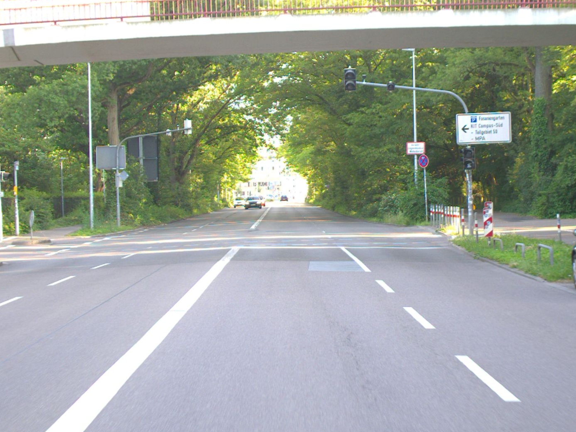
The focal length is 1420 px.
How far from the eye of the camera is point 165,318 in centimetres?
1753

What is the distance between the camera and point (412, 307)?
64.2ft

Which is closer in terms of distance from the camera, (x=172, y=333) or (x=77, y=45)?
(x=172, y=333)

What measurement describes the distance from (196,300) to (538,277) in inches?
351

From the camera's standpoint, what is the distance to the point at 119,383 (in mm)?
11516

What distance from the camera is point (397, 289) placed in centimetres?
2316

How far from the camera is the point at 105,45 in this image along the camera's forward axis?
34.5 m

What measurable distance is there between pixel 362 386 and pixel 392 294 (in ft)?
34.6

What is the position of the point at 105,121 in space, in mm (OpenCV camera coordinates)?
(-9192, -4754, 71865)

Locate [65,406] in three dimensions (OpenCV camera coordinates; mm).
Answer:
(-1618, 1375, 10376)

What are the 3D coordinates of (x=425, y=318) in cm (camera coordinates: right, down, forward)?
(172, 127, 1784)

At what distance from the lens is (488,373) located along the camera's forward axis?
1244 centimetres

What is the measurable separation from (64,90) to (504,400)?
213ft

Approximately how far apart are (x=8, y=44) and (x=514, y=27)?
12116 millimetres

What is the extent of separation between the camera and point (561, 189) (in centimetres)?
6742

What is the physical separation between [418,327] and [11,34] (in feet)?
65.0

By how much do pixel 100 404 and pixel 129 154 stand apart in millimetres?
67379

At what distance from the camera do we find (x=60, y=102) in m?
73.8

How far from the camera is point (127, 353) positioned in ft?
45.1
